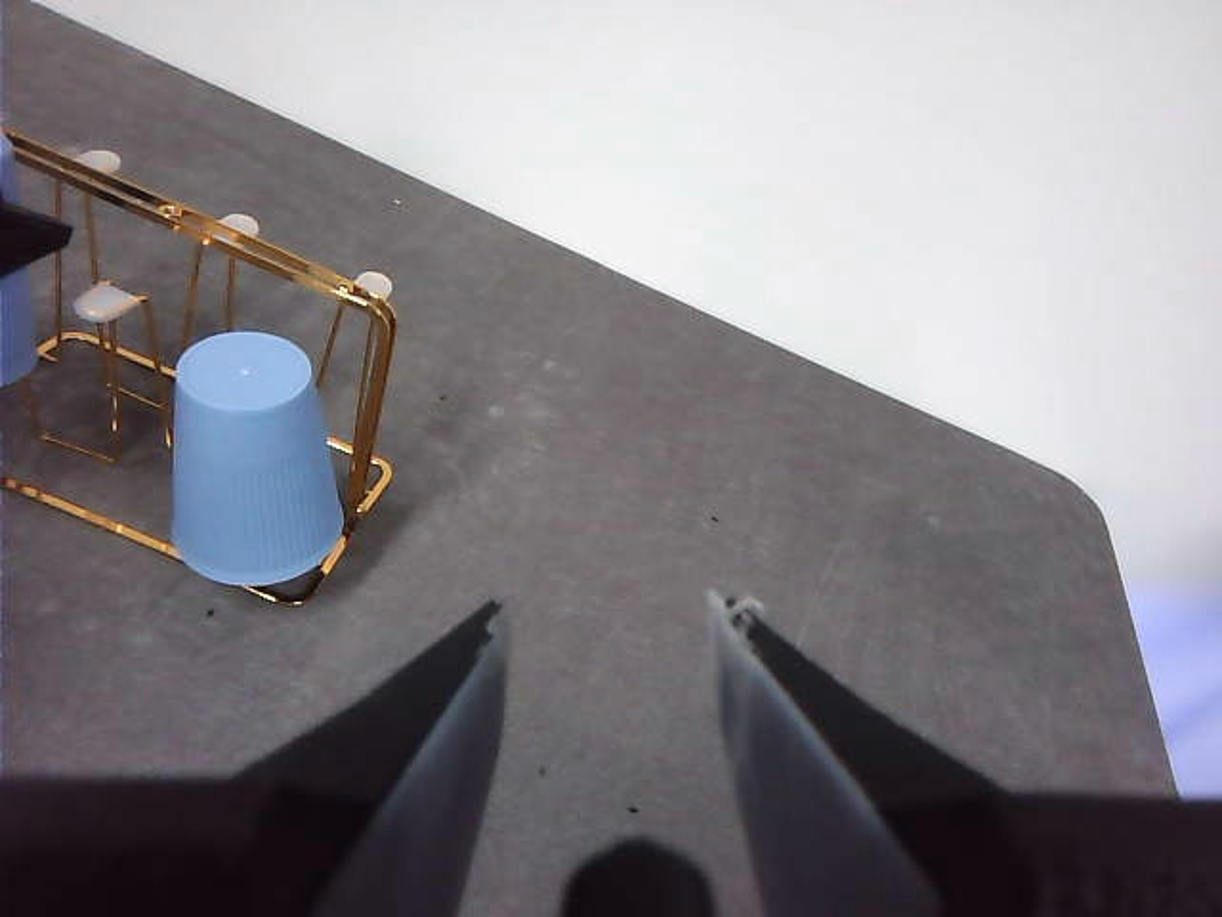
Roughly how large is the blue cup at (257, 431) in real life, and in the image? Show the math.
Physical size ≈ 12.5 cm
Edge pixels: (257, 333), (257, 583)
Size in the image = 583 - 333 = 250 px
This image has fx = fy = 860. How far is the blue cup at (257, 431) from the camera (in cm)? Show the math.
Depth = focal length × physical size / size in the image = 860 × 12.5 / 250 = 43.0 cm
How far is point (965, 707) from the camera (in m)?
0.602
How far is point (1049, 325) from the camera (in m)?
0.790
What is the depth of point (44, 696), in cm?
40.0
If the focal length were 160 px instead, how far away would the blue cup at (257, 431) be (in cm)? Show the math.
Depth = focal length × physical size / size in the image = 160 × 12.5 / 250 = 8.0 cm
